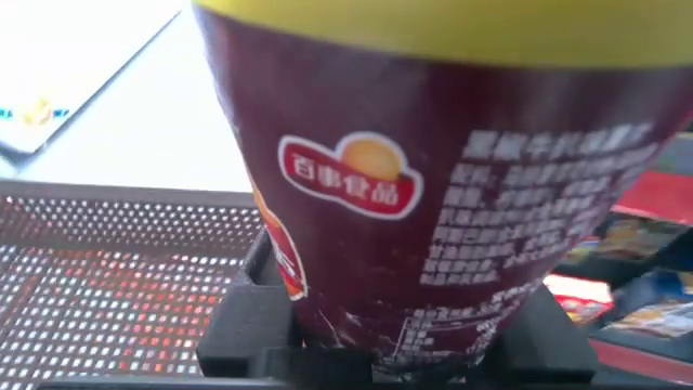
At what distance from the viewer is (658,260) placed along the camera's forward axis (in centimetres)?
36.4

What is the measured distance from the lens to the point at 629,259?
0.38 metres

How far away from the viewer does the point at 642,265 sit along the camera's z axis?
37.7 centimetres

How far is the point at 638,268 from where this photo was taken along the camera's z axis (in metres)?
0.38

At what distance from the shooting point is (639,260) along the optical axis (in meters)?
0.37
